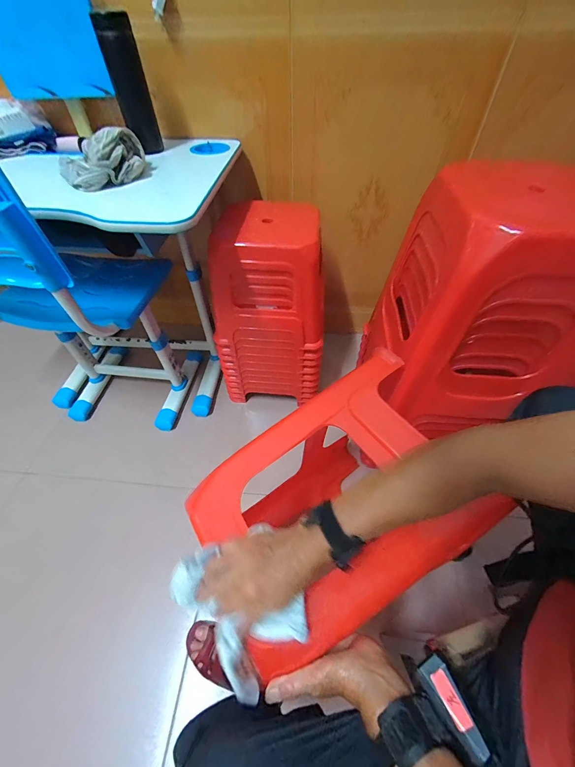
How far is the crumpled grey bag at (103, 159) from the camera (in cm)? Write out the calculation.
Opposite edges: (59, 163), (147, 163)
True size ≈ 16.4 cm
Size in the image = 147 - 59 = 88 px
Focal length ≈ 300 px
Depth = focal length * true size / size in the image = 300 * 16.4 / 88 = 55.9 cm
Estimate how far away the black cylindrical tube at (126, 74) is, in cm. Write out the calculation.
Opposite edges: (107, 10), (150, 154)
True size ≈ 30.6 cm
Size in the image = sqrt((150 - 107)^2 + (154 - 10)^2) = 150 px
Depth = focal length * true size / size in the image = 300 * 30.6 / 150 = 61.2 cm
